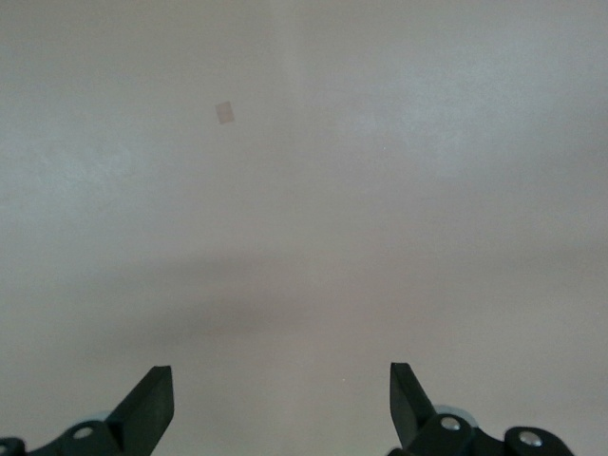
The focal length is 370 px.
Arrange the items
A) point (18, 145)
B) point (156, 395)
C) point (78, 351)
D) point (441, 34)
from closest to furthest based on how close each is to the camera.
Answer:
1. point (156, 395)
2. point (441, 34)
3. point (18, 145)
4. point (78, 351)

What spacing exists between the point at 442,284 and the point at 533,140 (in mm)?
259

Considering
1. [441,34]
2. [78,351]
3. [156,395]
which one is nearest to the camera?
[156,395]

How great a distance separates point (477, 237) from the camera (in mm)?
579

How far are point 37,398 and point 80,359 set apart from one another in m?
0.110

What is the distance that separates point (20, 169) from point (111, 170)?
0.146 meters

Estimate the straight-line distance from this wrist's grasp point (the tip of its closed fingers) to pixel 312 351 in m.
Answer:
0.474

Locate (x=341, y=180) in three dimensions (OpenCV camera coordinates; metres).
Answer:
(0.053, -0.080, 0.570)

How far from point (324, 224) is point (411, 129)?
0.196m

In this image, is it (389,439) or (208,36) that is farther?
(389,439)

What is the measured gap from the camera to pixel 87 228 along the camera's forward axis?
23.27 inches

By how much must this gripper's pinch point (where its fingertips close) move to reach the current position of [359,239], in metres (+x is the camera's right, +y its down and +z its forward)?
(0.094, -0.050, 0.420)

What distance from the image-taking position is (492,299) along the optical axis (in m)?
0.595

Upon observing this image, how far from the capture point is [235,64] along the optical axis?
545 millimetres

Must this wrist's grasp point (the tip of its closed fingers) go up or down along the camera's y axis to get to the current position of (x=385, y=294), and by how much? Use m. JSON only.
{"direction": "down", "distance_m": 0.040}

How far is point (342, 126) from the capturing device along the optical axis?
556mm

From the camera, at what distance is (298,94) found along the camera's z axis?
550 mm

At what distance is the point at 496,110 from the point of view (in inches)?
21.54

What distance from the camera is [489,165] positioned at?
560mm

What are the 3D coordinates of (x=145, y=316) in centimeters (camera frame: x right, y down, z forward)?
(-27.0, 14.2, 61.4)

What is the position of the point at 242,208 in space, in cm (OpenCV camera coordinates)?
(-10.1, -3.7, 58.1)

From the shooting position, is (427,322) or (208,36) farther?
(427,322)

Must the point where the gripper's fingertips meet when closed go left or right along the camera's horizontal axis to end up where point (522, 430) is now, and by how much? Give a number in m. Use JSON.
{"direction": "right", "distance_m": 0.069}

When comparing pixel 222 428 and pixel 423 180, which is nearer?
pixel 423 180

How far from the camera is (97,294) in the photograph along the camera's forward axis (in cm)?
60.9

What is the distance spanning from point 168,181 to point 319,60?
296 millimetres

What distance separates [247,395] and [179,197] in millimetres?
356
